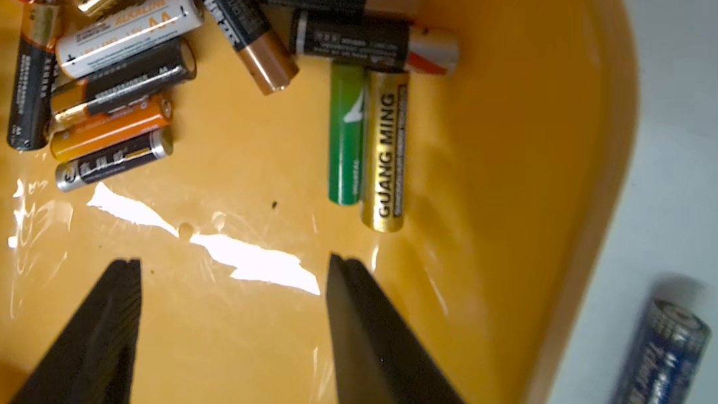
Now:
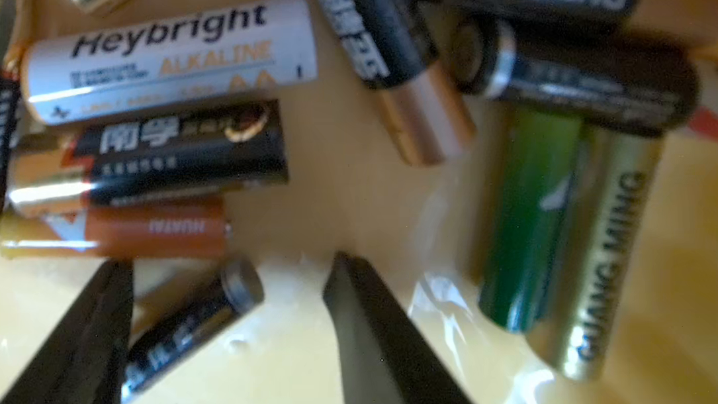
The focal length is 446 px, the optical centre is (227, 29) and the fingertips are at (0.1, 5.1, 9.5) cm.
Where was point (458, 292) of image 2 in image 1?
[315, 184]
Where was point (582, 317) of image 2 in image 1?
[377, 189]
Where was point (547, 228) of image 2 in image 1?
[354, 135]
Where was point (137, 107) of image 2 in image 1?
[112, 60]
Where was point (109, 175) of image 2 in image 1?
[98, 97]
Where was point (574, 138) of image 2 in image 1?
[359, 79]
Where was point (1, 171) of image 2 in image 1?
[47, 104]
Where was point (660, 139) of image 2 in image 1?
[403, 76]
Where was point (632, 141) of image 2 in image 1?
[383, 75]
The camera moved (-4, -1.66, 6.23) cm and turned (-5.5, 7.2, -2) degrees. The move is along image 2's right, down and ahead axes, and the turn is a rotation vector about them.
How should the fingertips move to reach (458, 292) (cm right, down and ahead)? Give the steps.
Match in image 1: (315, 184)
Lens distortion: small
Without the rotation = (315, 184) rotated by (5.5, -7.2, 2) degrees = (252, 137)
Parallax in x = 252 - 458 = -206 px
Pixels from centre = 252 - 227 = 25 px
Depth = (focal length * move right - pixels from centre * move ahead) / parallax = (446 * (-4) - 25 * 6.23) / (-206) = (-1784 - 155.75) / (-206) = -1939.75 / (-206) = 9.4 cm
Right of the camera: about 4.9 cm
Down from the camera: about 5.2 cm
Offset = (right, down, depth) - fingertips = (4.9, 5.2, 9.4) - (0.1, 5.1, 9.5) = (4.8, 0.1, -0.1) cm
Would the fingertips close on that exact spot? maybe
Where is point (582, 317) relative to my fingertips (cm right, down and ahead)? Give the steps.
Match in image 1: (377, 189)
Lens distortion: small
Without the rotation = (377, 189) rotated by (5.5, -7.2, 2) degrees = (309, 142)
Parallax in x = 309 - 582 = -273 px
Pixels from centre = 309 - 227 = 82 px
Depth = (focal length * move right - pixels from centre * move ahead) / parallax = (446 * (-4) - 82 * 6.23) / (-273) = (-1784 - 510.86) / (-273) = -2294.86 / (-273) = 8.4 cm
Right of the camera: about 6.7 cm
Down from the camera: about 5.1 cm
Offset = (right, down, depth) - fingertips = (6.7, 5.1, 8.4) - (0.1, 5.1, 9.5) = (6.6, 0.0, -1.1) cm
Would the fingertips close on that exact spot? no
